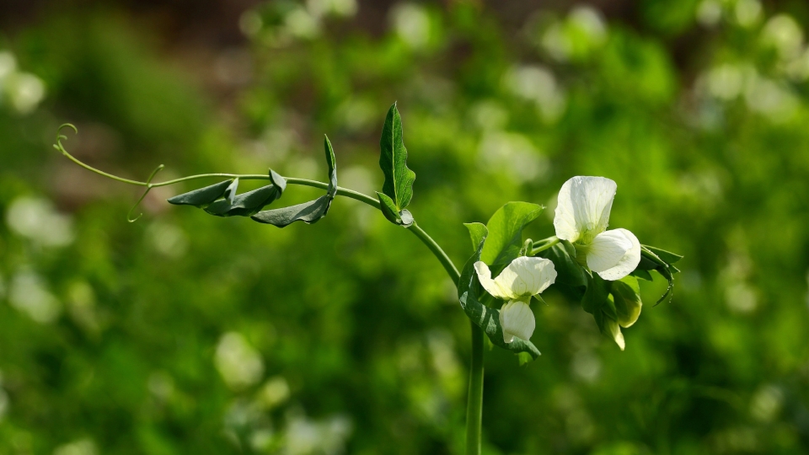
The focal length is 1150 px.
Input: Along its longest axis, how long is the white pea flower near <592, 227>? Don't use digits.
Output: three centimetres
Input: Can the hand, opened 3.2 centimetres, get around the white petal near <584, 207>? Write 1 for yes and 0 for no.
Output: 1
